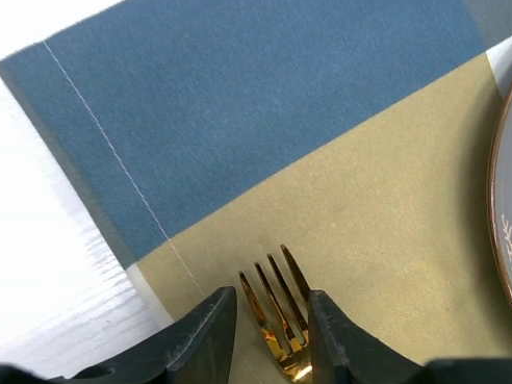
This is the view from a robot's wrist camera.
you're the gripper. is the gold fork seen at (x=289, y=349) less than 4 cm from your fingertips?
[A] No
[B] Yes

B

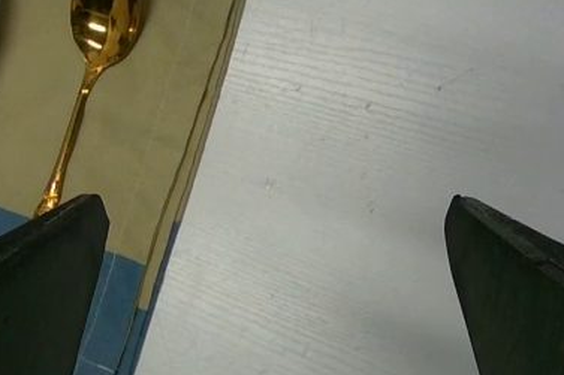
you're the gripper. is the spoon seen at (x=105, y=3) less than 40 cm from your fingertips?
[A] No
[B] Yes

B

